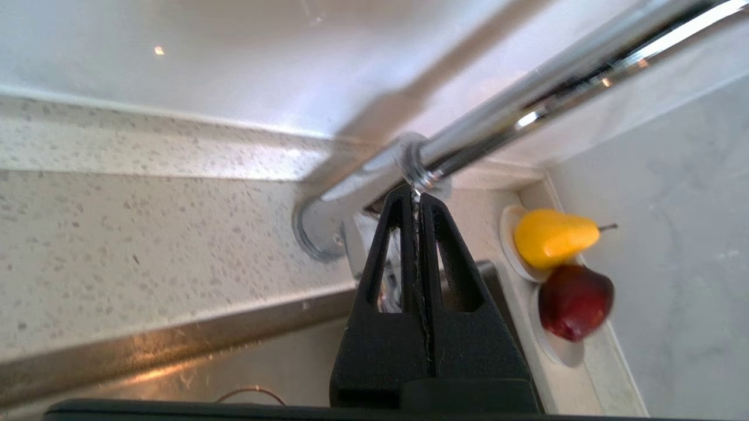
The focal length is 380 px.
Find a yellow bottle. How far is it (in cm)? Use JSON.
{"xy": [555, 234], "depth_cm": 43.9}
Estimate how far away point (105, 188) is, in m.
0.20
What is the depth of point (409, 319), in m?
0.09
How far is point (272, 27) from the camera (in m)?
0.15
